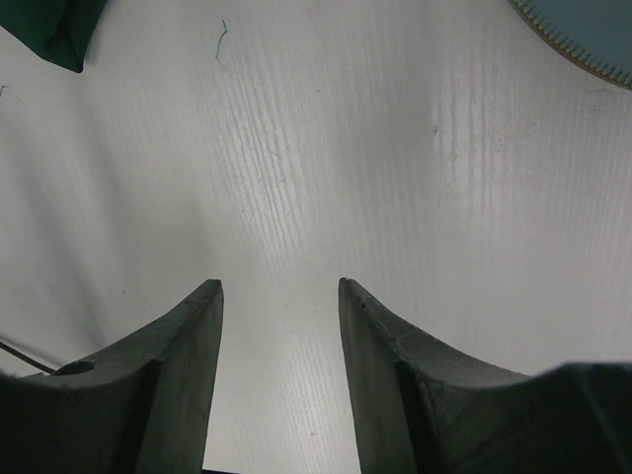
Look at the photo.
What depth does the camera see the spot at (456, 381) at? I need it in centimetres. Just the number.
Answer: 6
Is the spot at (397, 212) farther from the camera than the spot at (133, 316), or is it the other way around?
Answer: spot at (133, 316)
Find the depth of the spot at (342, 117). I need it in centimetres. Just the number.
Answer: 20
